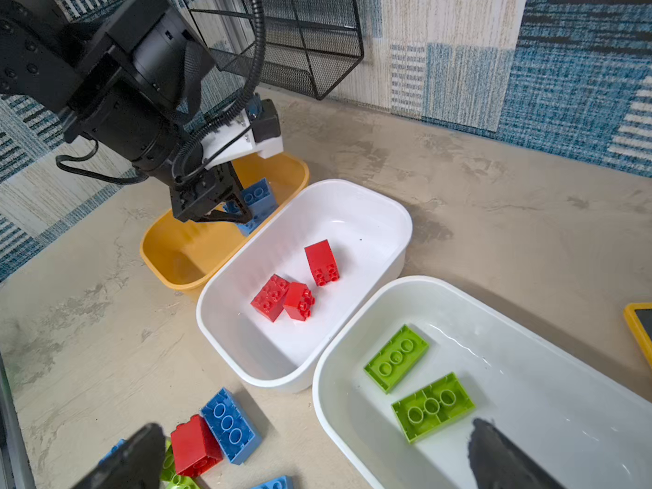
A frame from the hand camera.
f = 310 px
(1) Seen from the camera, to align the gripper with the red lego at column 193, row 443, should I move the gripper left or right? Answer in JSON.
Solution: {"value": "left"}
(2) With zero at the image's left edge, would a horizontal ruler reading at the red lego at column 193, row 443 exceed one at the lime green studded plastic brick at column 440, row 402? Answer in JSON.
Solution: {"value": "no"}
(3) Could the gripper sweep through the whole right half of the photo and hit the lime green studded plastic brick at column 440, row 402? Answer in JSON.
Solution: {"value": "yes"}
